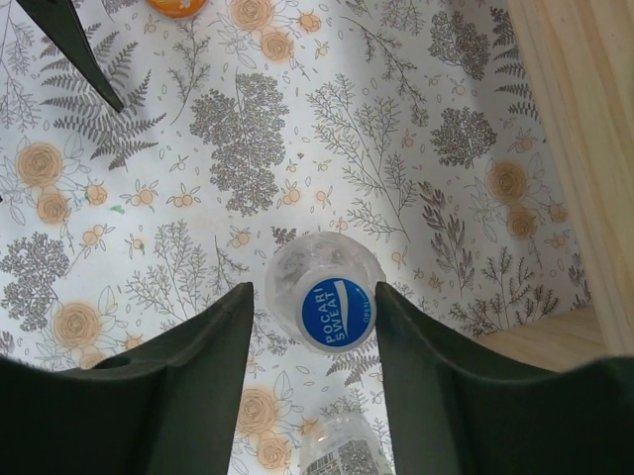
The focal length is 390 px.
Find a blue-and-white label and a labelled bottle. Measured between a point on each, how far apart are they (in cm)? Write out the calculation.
Blue-and-white label: pixel (335, 307), depth ≈ 13.5 cm
Labelled bottle: pixel (322, 277), depth ≈ 13.6 cm
Difference across the image ≈ 1.1 cm
Depth difference = 13.6 − 13.5 = 0.1 cm
Straight-line distance = √(difference across the image² + depth difference²) = √(1.1² + 0.1²) = 1.1 cm
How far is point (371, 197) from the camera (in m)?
0.358
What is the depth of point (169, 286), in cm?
34.4
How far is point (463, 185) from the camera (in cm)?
36.3
